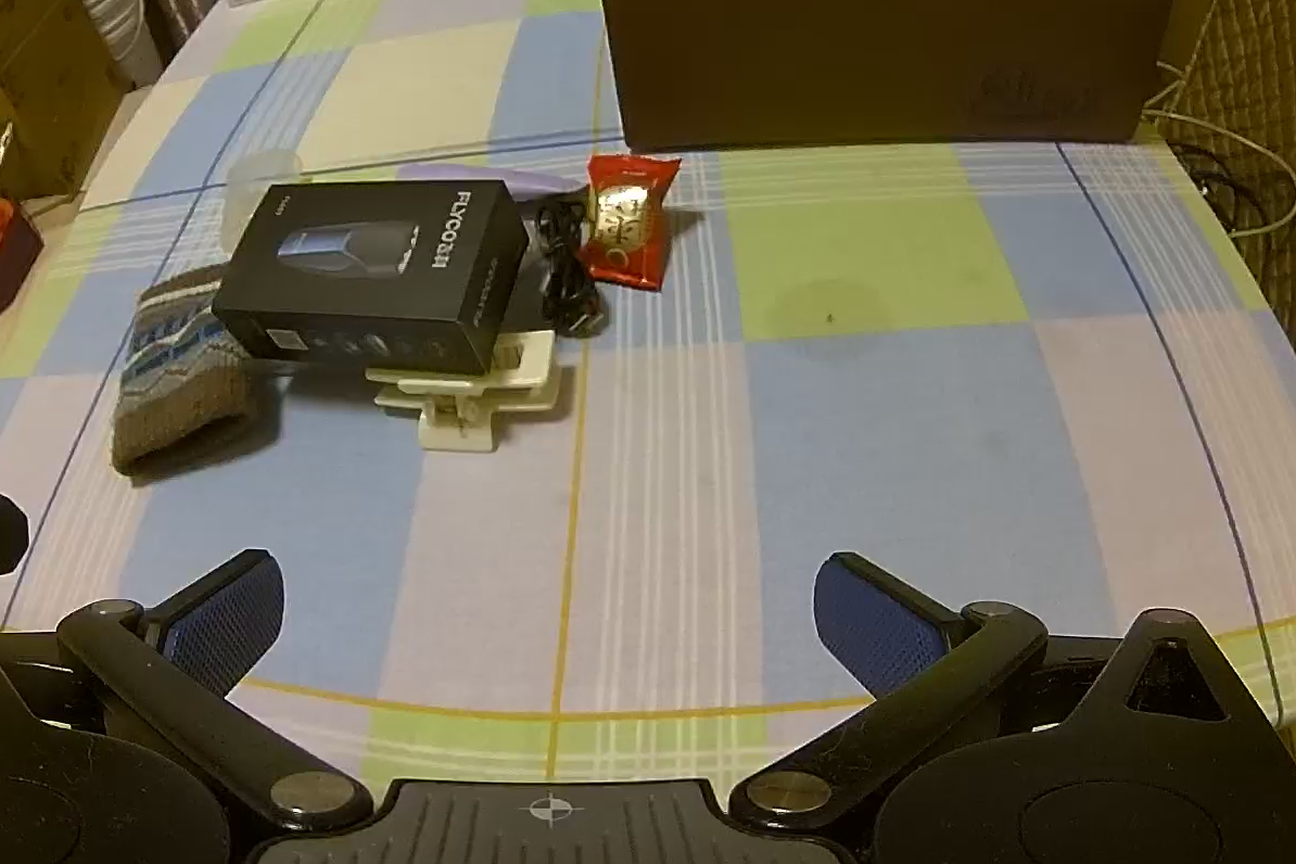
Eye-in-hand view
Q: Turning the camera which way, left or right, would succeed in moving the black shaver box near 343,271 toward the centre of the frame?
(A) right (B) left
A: (B) left
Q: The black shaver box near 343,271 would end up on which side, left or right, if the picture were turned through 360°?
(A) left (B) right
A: (A) left
